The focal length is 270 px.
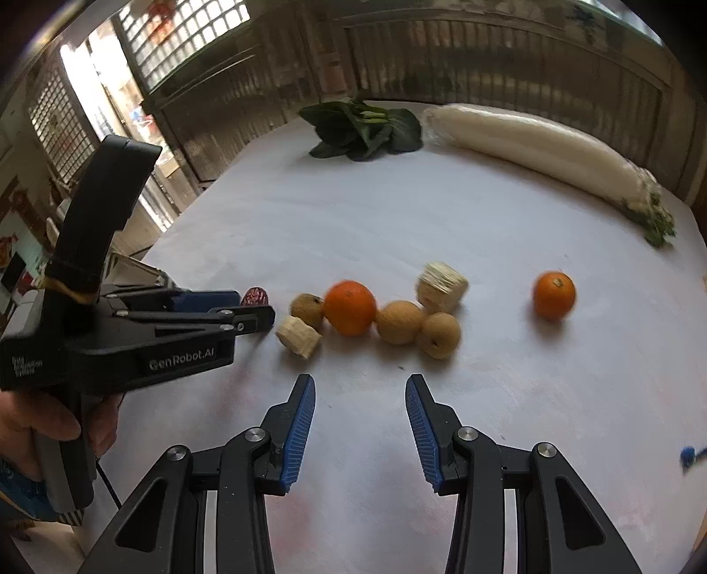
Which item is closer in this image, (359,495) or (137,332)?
(137,332)

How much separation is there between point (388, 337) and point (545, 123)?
29.4 cm

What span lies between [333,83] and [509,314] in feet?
1.878

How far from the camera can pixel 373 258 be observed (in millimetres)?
210

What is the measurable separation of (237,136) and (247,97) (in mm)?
166

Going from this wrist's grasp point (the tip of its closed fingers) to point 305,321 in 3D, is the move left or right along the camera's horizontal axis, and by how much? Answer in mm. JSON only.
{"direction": "left", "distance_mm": 32}

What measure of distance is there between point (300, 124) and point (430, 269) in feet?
1.574

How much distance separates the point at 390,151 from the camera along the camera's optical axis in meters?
0.304

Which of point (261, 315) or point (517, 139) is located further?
point (517, 139)

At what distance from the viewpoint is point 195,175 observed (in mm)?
930

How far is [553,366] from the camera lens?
136 mm

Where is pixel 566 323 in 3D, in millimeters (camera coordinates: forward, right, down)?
(147, 147, 7)

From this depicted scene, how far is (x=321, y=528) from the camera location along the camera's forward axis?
11.6cm

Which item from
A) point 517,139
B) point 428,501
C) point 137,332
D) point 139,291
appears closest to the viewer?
point 137,332

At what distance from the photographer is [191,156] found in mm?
826

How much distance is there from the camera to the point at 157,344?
87 mm

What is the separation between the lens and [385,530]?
11.0 cm

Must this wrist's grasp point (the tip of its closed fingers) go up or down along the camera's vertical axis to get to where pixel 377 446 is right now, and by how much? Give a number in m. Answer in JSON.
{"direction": "down", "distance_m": 0.037}

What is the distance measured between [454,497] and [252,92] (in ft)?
2.766

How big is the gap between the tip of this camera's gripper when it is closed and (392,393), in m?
0.032

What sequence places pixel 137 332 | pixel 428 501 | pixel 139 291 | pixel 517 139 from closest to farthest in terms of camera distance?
1. pixel 137 332
2. pixel 428 501
3. pixel 139 291
4. pixel 517 139

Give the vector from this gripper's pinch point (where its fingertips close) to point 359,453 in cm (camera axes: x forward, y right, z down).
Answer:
(0.8, 0.1, 4.1)

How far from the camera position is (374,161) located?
0.297 metres

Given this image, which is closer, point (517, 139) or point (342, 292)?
point (342, 292)

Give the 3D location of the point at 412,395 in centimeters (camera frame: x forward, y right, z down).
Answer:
(11.0, 2.4, 3.5)

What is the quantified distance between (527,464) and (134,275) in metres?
0.428

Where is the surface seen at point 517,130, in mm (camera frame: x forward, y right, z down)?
(210, 178, -201)
